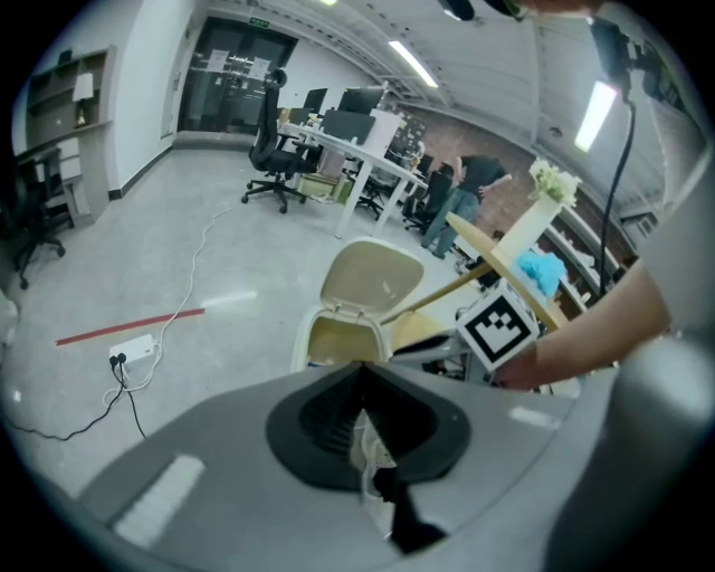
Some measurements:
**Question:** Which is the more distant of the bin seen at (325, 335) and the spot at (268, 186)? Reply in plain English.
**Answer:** Farther: the spot at (268, 186)

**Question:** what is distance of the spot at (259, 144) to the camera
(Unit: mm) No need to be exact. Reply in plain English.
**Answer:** Roughly 1038 millimetres from the viewpoint.

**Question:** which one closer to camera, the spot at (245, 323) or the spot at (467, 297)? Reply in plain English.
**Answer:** The nearer one is the spot at (245, 323).

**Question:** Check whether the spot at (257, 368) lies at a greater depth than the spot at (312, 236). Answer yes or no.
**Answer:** no

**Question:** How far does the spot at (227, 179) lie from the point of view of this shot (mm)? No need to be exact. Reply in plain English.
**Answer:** Somewhere near 1467 millimetres.

